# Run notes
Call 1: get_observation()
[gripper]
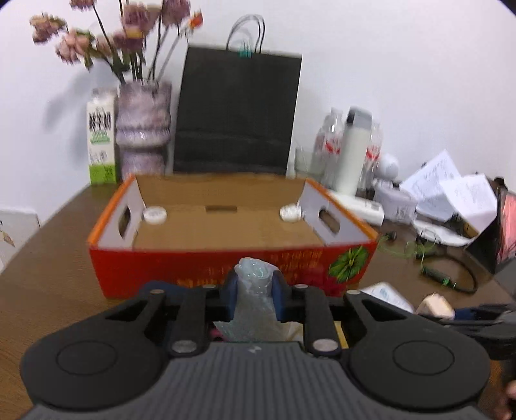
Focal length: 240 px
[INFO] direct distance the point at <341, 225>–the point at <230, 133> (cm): 29.9
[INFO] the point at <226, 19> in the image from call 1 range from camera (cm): 44.1
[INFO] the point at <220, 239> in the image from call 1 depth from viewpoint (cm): 35.5
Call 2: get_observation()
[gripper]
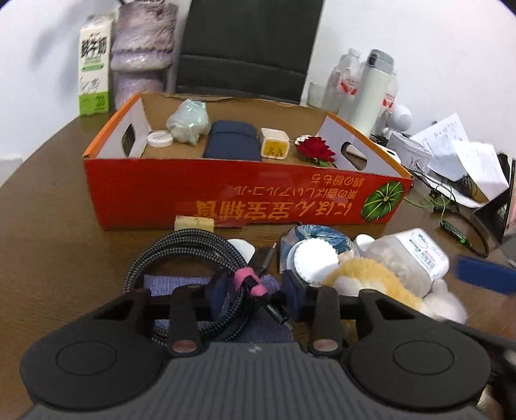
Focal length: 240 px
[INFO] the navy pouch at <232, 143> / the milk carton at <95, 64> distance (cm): 36.9
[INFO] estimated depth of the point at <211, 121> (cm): 35.0
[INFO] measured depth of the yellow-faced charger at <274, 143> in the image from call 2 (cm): 32.5
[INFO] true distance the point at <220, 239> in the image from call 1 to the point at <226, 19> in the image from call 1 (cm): 52.3
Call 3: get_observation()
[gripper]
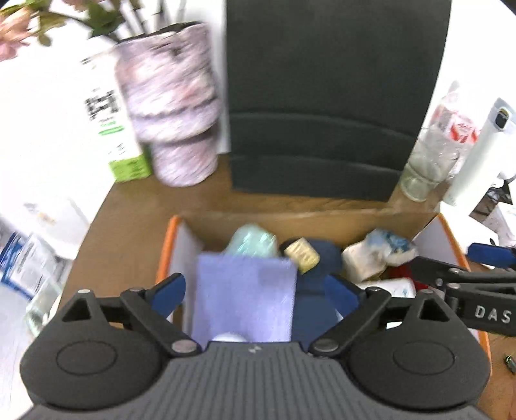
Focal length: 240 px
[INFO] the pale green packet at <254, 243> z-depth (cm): 23.4
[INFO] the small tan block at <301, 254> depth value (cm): 24.1
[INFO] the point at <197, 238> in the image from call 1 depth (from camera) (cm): 35.0
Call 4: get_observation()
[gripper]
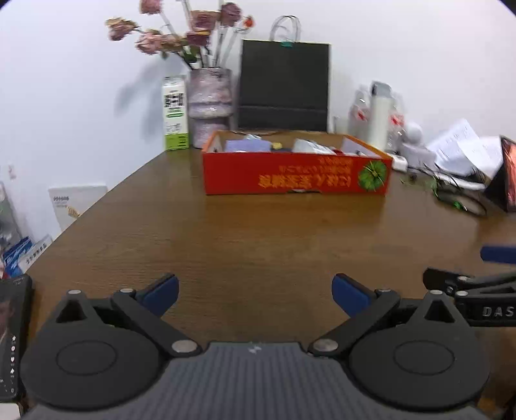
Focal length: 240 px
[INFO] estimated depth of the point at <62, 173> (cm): 83.2
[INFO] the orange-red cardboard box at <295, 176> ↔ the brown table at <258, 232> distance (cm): 13.0
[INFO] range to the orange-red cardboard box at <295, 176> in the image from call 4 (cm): 36.8
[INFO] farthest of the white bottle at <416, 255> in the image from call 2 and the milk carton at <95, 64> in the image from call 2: milk carton
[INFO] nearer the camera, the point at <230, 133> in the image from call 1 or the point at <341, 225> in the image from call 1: point at <341, 225> in the image from call 1
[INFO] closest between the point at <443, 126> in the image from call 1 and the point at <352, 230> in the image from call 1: point at <352, 230> in the image from call 1
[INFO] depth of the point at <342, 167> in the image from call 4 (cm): 36.4
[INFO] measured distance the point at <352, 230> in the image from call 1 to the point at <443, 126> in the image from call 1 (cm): 69.9
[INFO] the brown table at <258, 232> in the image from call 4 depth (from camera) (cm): 28.5
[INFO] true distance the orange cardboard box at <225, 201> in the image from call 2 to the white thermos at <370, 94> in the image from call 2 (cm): 43.2
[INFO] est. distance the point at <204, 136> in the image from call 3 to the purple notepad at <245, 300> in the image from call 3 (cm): 23.5
